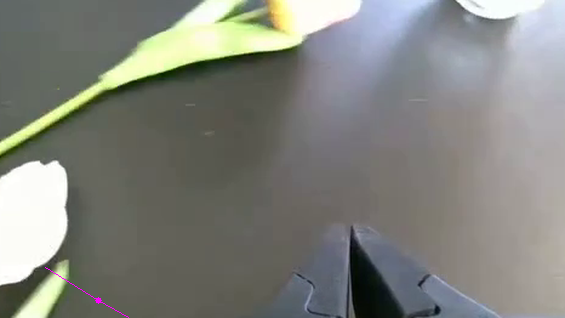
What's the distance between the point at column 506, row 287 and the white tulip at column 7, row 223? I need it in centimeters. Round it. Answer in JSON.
{"estimate_cm": 22}

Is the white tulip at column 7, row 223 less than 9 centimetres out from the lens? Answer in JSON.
{"estimate": false}

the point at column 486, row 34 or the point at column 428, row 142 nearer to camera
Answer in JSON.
{"estimate": "point at column 428, row 142"}

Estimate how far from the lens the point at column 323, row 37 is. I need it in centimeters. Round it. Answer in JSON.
{"estimate_cm": 24}

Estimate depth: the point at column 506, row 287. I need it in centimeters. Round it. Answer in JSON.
{"estimate_cm": 19}

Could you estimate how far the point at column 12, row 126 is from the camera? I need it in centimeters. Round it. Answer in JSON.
{"estimate_cm": 20}

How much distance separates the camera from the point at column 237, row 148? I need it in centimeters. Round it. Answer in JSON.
{"estimate_cm": 20}

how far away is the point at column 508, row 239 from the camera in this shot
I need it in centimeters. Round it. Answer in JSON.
{"estimate_cm": 20}

